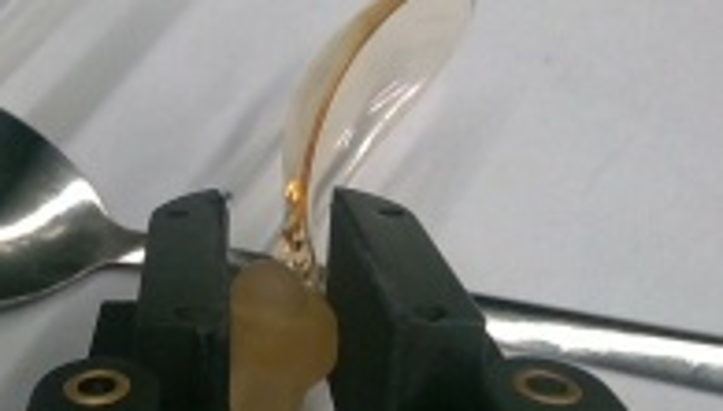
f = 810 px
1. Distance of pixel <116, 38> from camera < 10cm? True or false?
false
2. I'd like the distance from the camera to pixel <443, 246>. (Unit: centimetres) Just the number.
13.6
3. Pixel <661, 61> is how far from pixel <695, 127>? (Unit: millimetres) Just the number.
15
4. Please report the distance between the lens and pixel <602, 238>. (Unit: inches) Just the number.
5.6
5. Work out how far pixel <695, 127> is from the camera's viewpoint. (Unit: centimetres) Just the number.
15.8
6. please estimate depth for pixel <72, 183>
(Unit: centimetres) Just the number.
10.4
